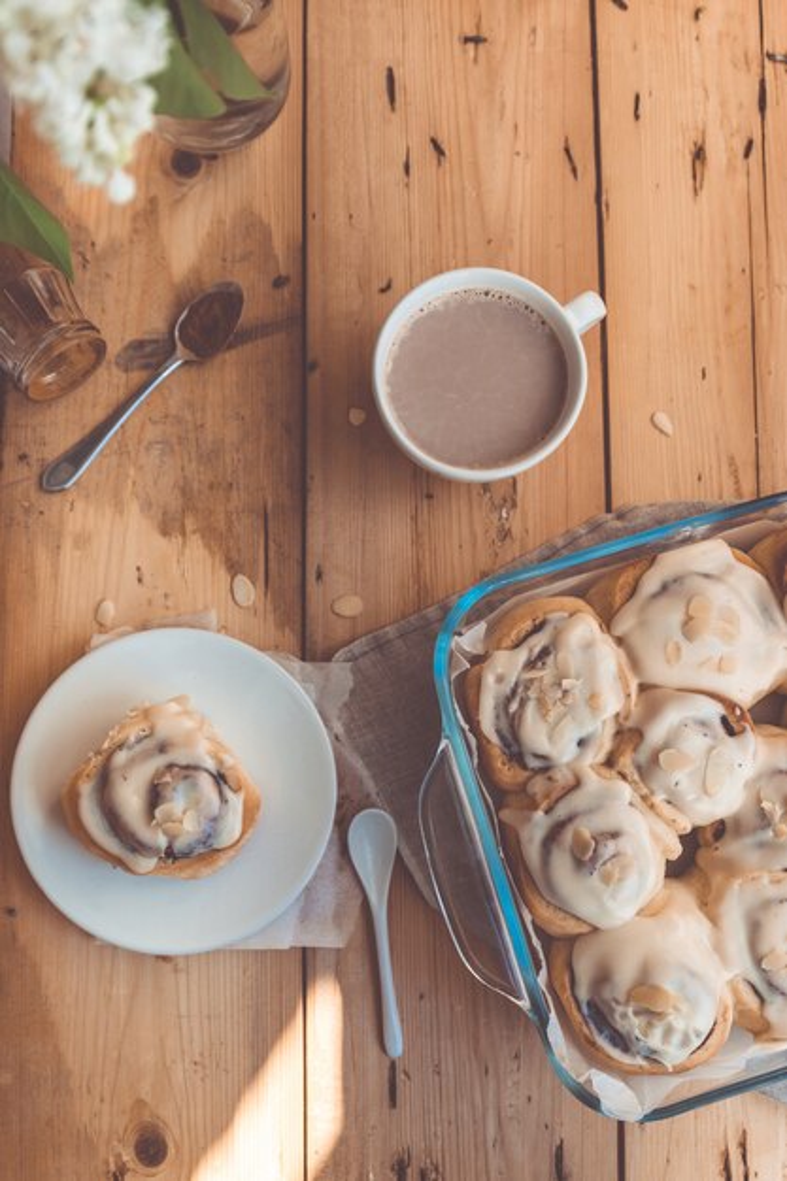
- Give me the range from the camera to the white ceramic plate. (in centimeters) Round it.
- 89 cm.
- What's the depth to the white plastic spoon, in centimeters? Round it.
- 90 cm.
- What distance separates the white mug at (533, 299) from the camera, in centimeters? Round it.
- 88 cm.
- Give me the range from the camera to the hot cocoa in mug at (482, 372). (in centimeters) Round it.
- 89 cm.
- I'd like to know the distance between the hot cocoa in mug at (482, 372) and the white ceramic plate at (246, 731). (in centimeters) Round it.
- 20 cm.
